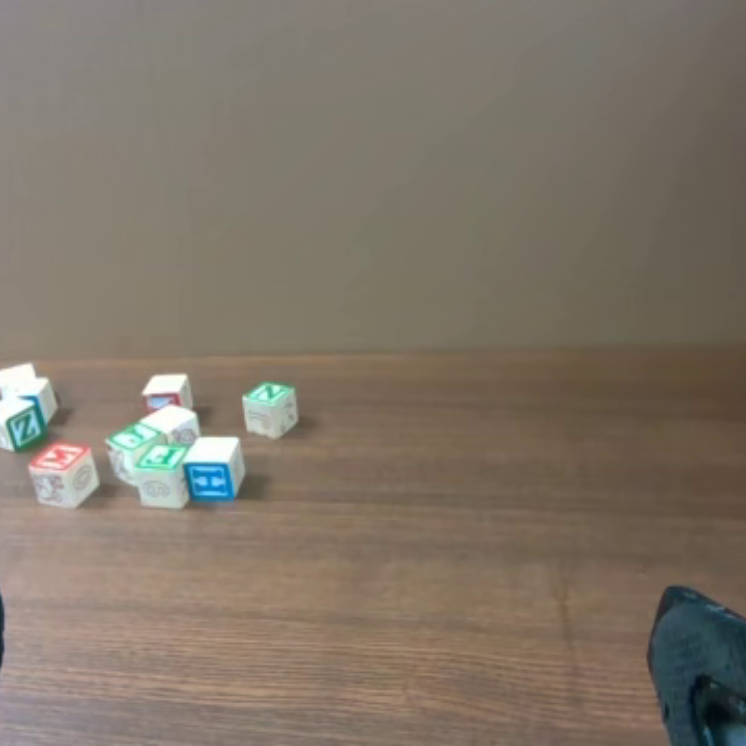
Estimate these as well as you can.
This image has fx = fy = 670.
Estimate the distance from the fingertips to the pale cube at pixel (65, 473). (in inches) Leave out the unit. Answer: 15.0
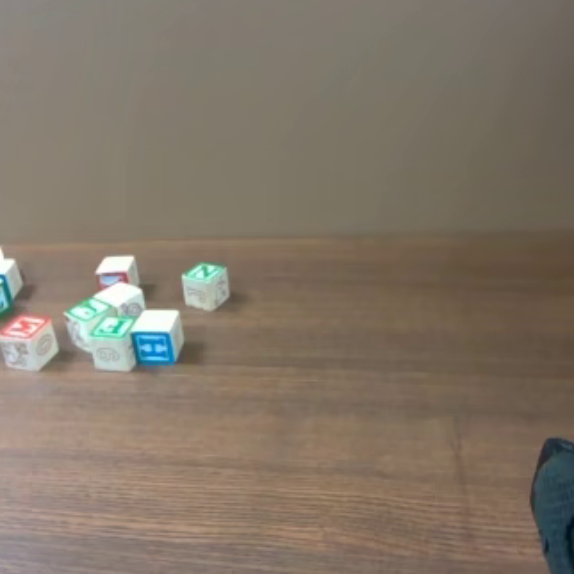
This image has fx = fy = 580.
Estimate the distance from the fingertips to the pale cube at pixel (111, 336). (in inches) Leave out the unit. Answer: 13.8
